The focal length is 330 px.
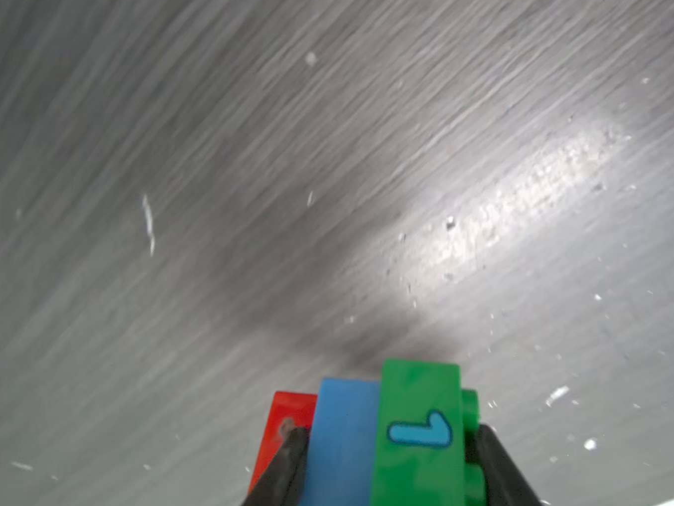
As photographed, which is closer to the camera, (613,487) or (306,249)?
(306,249)

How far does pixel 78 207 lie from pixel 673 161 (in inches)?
8.46

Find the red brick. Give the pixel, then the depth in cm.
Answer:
(288, 410), 10.5 cm

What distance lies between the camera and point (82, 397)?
0.586ft

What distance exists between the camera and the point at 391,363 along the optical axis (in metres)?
0.081

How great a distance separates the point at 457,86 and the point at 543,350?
0.125 meters

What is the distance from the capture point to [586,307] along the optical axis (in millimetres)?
140

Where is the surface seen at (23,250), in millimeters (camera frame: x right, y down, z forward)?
(-114, -1, 141)

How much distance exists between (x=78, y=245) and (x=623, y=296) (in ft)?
0.741

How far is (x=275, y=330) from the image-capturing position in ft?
0.505

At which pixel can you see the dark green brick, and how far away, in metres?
[419, 447], 0.070 metres

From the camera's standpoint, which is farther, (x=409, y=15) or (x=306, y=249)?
(x=306, y=249)

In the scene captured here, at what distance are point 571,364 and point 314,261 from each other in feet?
0.461

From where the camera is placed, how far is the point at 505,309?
142 millimetres

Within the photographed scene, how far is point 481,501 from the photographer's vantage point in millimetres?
66

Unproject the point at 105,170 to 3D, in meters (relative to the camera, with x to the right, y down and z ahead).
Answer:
(-0.076, -0.026, 0.124)

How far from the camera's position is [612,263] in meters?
0.129

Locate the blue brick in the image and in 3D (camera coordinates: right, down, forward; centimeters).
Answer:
(343, 447), at (0.2, 4.3, 8.0)

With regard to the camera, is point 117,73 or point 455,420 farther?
point 117,73

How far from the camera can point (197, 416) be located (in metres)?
0.184
